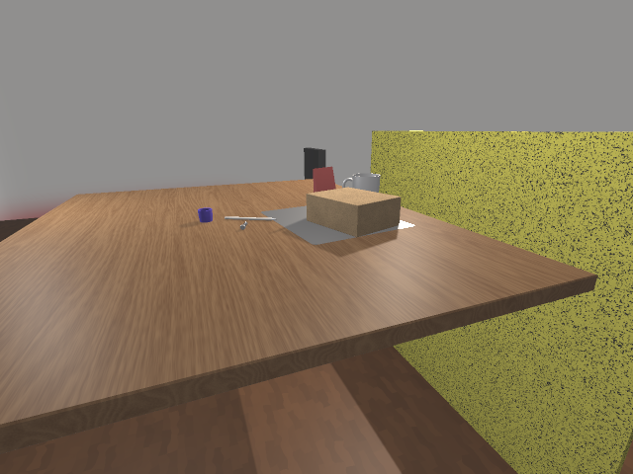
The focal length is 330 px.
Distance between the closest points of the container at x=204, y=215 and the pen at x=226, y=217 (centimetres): 3.1
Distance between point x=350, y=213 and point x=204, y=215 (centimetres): 38.4
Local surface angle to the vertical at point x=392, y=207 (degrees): 0
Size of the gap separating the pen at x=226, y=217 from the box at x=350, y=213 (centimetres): 7.9
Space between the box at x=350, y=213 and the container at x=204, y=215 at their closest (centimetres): 24.8
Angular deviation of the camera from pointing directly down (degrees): 72
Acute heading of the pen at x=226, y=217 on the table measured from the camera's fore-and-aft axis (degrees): 82
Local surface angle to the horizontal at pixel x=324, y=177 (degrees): 77
